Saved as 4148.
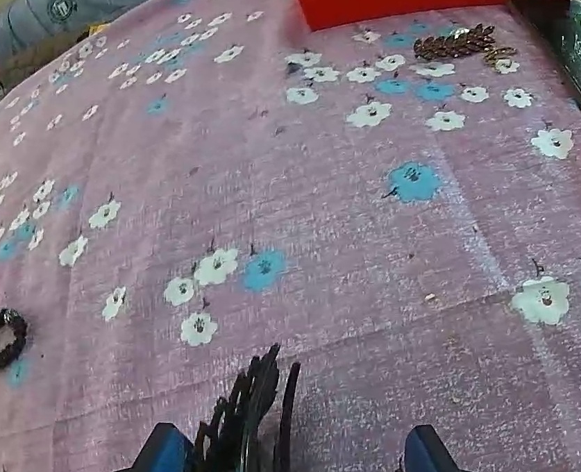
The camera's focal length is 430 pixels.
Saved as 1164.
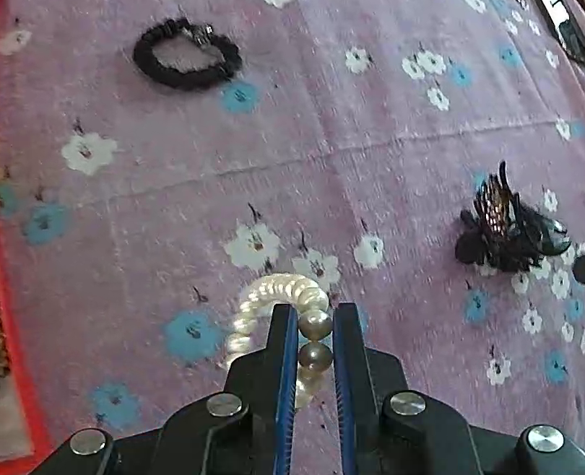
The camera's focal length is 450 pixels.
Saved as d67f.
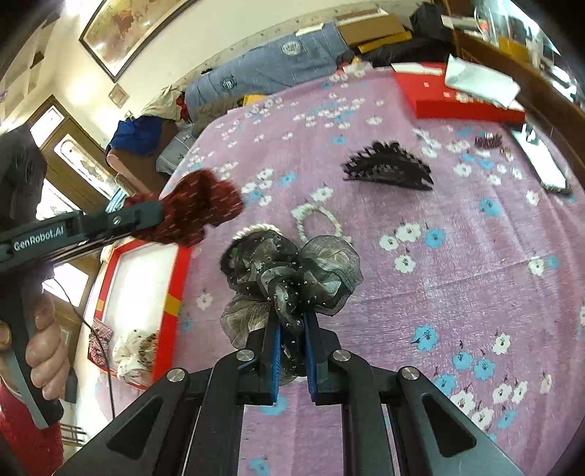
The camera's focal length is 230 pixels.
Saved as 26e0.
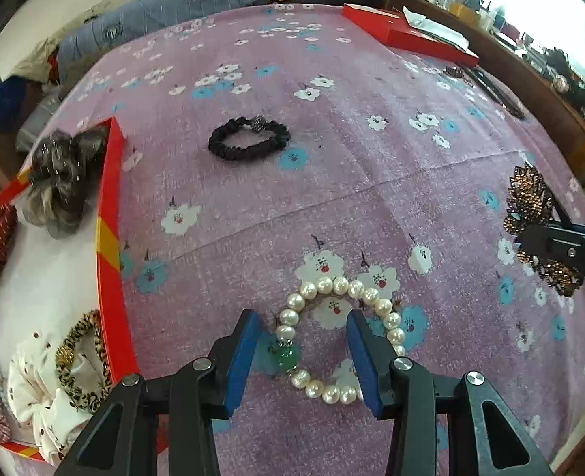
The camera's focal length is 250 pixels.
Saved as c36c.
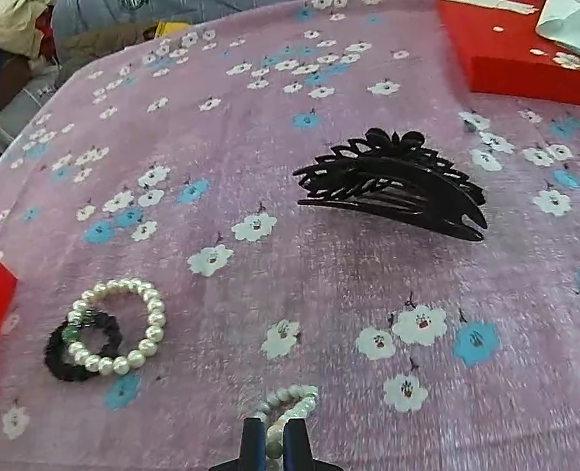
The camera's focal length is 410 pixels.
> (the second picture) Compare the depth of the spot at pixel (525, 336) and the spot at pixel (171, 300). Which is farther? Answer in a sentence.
I think the spot at pixel (525, 336).
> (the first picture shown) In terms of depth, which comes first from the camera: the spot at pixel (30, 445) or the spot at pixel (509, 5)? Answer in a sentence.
That's the spot at pixel (30, 445).
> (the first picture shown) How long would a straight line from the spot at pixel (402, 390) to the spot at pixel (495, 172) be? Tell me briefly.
Around 12.1 cm.
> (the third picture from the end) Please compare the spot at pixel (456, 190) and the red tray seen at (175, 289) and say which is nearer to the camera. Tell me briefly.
The spot at pixel (456, 190), by the look of it.
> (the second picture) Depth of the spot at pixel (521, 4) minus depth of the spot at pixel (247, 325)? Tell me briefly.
27.6 cm behind.
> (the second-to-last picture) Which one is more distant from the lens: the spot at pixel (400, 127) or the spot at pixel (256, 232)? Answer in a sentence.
The spot at pixel (400, 127) is more distant.
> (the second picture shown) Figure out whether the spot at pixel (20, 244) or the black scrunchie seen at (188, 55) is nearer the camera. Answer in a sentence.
Pretty sure it's the spot at pixel (20, 244).
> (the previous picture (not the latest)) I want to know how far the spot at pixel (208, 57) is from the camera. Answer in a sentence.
It's 26.8 cm away.
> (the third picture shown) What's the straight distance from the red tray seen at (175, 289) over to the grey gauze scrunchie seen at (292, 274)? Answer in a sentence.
I'd say 23.2 cm.
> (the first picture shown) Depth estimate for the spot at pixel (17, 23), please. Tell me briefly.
145.2 cm or so.
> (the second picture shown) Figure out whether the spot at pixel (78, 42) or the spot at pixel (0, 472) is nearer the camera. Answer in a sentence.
The spot at pixel (0, 472) is closer to the camera.
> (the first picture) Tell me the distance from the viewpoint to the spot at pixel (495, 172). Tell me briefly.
Around 19.9 cm.
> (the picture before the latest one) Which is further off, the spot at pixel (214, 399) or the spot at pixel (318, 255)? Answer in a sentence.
The more distant is the spot at pixel (318, 255).
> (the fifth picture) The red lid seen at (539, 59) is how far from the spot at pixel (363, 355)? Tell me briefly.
Approximately 29.3 cm.
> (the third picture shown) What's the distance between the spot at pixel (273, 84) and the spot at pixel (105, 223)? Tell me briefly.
~161.3 cm
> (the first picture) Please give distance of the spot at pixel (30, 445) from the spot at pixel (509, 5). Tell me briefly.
Looks like 46.8 cm.
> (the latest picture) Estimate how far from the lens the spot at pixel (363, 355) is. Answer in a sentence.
Its depth is about 18.5 cm.
